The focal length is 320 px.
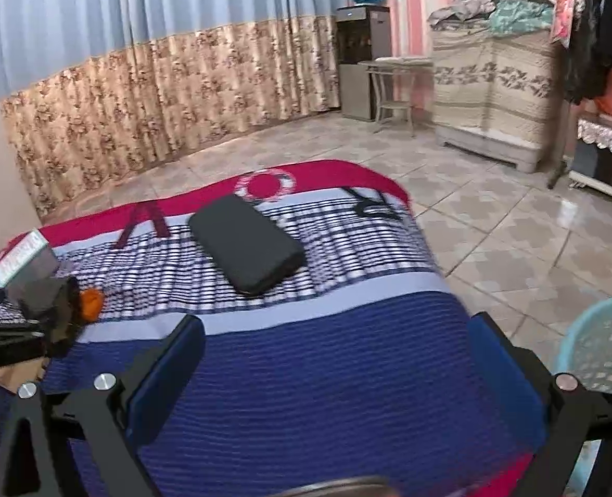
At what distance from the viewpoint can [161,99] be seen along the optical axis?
198.6cm

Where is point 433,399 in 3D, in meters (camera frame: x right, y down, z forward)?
(0.086, 0.108, 0.194)

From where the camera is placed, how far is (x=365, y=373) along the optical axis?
219mm

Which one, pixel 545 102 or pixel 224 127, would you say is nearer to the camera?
pixel 545 102

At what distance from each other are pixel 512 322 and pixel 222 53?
2475mm

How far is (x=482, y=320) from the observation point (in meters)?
0.093

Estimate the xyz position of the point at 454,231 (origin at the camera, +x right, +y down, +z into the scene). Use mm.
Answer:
(574, -59, 1155)

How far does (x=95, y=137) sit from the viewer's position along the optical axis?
1812mm

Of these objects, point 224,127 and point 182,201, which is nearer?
point 182,201

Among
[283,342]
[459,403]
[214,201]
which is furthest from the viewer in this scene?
[214,201]

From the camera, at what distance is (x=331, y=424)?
0.632 ft

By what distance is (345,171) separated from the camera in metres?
0.458

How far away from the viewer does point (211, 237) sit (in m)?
0.355

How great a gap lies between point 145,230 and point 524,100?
1795mm

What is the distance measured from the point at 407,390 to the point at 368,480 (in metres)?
0.077

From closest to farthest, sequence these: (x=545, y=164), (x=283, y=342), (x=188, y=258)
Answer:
1. (x=283, y=342)
2. (x=188, y=258)
3. (x=545, y=164)

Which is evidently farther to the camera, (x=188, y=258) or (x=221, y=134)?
(x=221, y=134)

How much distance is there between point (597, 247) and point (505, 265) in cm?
51.0

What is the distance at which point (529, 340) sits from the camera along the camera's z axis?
705mm

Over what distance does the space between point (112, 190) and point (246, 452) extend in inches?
91.78

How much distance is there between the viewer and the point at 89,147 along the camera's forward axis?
5.947 feet

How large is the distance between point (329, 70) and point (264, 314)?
2827 millimetres

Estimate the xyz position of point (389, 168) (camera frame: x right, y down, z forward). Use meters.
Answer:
(0.454, -0.438, 1.686)
